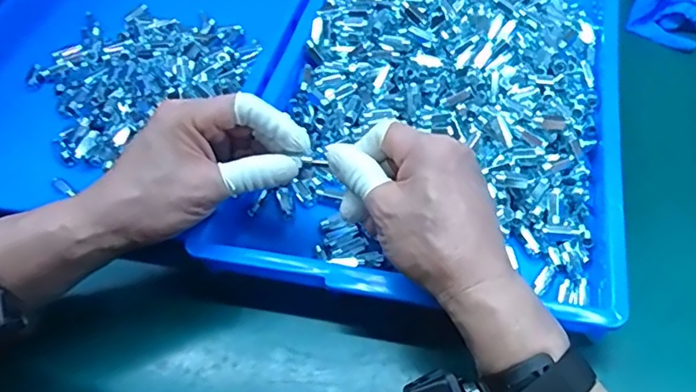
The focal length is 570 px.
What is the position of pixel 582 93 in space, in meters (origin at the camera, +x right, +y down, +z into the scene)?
(0.196, -0.085, 0.456)

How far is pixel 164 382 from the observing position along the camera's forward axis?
1.304 feet

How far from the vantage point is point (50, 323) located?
0.42m

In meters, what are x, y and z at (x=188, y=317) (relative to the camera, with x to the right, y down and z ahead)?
(-0.112, 0.087, 0.422)

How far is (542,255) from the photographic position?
401mm

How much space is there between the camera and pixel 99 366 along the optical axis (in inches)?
16.02

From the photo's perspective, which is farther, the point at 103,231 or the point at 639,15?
the point at 639,15

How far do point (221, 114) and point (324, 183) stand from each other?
4.77 inches

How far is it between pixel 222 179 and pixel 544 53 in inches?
11.19

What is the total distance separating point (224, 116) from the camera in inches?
14.36

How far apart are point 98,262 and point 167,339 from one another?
0.07 meters

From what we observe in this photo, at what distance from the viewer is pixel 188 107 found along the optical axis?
0.37m

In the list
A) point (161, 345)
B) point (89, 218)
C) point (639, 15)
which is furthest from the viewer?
point (639, 15)

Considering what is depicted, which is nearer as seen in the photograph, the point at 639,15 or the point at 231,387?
the point at 231,387

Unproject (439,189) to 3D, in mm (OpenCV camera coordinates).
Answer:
(52, -4, 312)

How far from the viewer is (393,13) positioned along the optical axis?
0.49m

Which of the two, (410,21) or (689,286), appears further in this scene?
(410,21)

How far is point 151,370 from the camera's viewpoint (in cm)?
40.3

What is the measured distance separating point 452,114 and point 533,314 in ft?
0.67

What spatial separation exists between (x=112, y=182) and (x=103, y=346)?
4.97 inches

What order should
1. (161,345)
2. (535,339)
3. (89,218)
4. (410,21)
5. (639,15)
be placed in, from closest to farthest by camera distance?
(535,339) → (89,218) → (161,345) → (410,21) → (639,15)

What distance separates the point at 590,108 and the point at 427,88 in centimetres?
13.5

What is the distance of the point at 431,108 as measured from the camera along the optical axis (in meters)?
0.46
